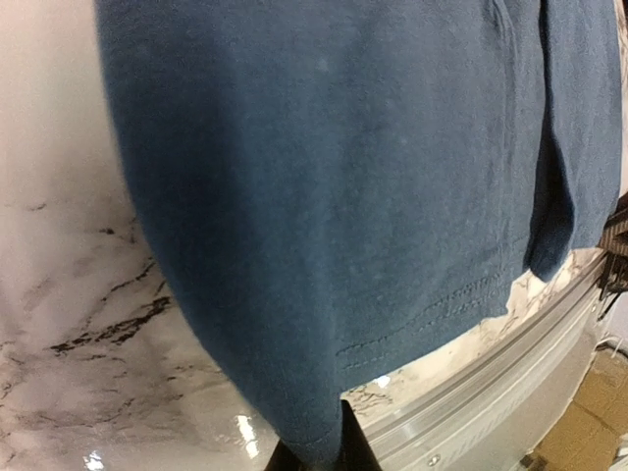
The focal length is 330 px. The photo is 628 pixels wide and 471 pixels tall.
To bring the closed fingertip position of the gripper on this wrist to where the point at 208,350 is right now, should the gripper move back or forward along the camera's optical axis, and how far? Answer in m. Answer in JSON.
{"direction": "back", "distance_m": 0.022}

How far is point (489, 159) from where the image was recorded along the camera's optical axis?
3.64 inches

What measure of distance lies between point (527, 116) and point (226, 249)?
0.11m

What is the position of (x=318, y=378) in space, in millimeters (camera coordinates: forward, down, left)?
(80, 35, 0)

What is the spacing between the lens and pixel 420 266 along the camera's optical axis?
0.09 meters

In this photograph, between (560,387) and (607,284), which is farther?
(560,387)

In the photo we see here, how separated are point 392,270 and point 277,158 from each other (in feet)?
0.14

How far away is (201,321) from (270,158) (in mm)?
37

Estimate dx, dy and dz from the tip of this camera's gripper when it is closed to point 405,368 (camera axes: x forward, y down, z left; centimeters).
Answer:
(2.0, -0.7, -3.0)

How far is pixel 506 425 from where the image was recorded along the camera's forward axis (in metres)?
0.24

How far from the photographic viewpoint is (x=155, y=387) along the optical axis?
0.222ft

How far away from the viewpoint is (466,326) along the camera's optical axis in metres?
0.12

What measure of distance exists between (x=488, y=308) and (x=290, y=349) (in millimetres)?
90

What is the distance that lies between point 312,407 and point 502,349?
0.13 metres

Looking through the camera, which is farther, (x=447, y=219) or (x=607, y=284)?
(x=607, y=284)

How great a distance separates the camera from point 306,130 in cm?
6.2

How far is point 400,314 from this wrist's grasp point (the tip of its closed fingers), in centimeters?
3.9

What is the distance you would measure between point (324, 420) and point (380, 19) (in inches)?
3.85

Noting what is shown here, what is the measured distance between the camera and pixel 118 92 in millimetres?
45

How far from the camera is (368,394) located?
0.352 ft

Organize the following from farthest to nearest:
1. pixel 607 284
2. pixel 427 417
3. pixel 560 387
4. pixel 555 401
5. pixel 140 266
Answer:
pixel 555 401, pixel 560 387, pixel 607 284, pixel 427 417, pixel 140 266

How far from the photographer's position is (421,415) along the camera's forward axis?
137 millimetres

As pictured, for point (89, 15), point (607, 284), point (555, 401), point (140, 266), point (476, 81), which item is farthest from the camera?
point (555, 401)

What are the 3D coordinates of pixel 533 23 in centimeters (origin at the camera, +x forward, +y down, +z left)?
(8.8, -8.3, -8.0)

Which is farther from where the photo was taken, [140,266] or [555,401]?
[555,401]

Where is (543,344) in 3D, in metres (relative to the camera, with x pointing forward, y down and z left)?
(0.208, 0.080, -0.173)

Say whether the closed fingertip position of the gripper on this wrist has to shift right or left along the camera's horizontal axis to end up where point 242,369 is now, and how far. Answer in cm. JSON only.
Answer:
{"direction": "left", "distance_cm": 1.9}
